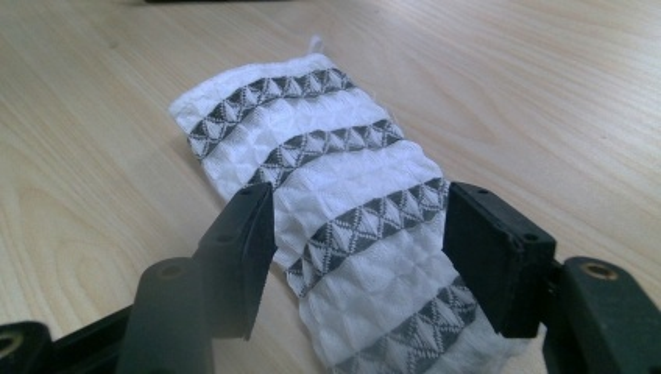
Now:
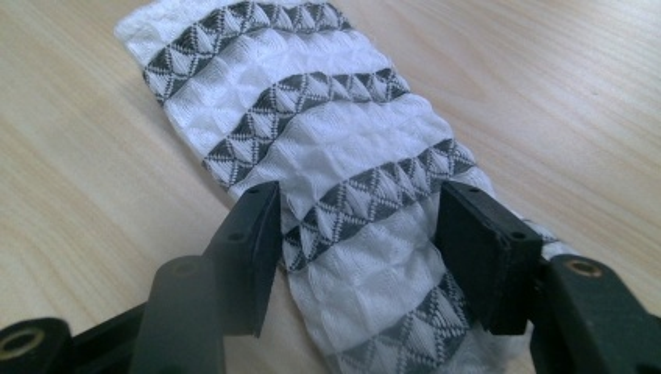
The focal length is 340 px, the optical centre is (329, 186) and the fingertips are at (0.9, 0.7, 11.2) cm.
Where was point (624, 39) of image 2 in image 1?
[638, 87]
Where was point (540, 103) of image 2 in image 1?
[547, 145]
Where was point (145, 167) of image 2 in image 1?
[186, 210]
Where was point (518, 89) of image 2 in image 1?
[527, 133]
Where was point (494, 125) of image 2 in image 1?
[502, 165]
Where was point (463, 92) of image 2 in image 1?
[475, 135]
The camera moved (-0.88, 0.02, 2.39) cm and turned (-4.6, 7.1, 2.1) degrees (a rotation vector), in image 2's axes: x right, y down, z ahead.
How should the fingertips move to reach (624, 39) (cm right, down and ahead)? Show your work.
Same point in image 1: (638, 87)
Lens distortion: small
Without the rotation = (638, 87) rotated by (4.6, -7.1, -2.1) degrees = (571, 58)
Parallax in x = 571 - 624 = -53 px
Pixels from centre = 571 - 329 = 242 px
Depth = (focal length × move right - pixels from centre × move ahead) / parallax = (340 × (-0.88) - 242 × 2.39) / (-53) = (-299.2 - 578.38) / (-53) = -877.58 / (-53) = 16.6 cm
Right of the camera = (x - centre x) × depth / focal length = (624 - 329) × 16.6 / 340 = 14.4 cm
Down from the camera = (y - centre y) × depth / focal length = (39 - 186) × 16.6 / 340 = -7.2 cm
From the fingertips = (right, down, depth) - fingertips = (14.4, -7.2, 16.6) - (0.9, 0.7, 11.2) = (13.5, -7.9, 5.4) cm
Would closing now pinch that exact spot? no
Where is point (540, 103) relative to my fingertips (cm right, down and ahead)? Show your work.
Same point in image 1: (547, 145)
Lens distortion: small
Without the rotation = (547, 145) rotated by (4.6, -7.1, -2.1) degrees = (492, 114)
Parallax in x = 492 - 540 = -48 px
Pixels from centre = 492 - 329 = 163 px
Depth = (focal length × move right - pixels from centre × move ahead) / parallax = (340 × (-0.88) - 163 × 2.39) / (-48) = (-299.2 - 389.57) / (-48) = -688.77 / (-48) = 14.3 cm
Right of the camera = (x - centre x) × depth / focal length = (540 - 329) × 14.3 / 340 = 8.9 cm
Down from the camera = (y - centre y) × depth / focal length = (103 - 186) × 14.3 / 340 = -3.5 cm
From the fingertips = (right, down, depth) - fingertips = (8.9, -3.5, 14.3) - (0.9, 0.7, 11.2) = (8.0, -4.2, 3.1) cm
Would closing now pinch that exact spot? no
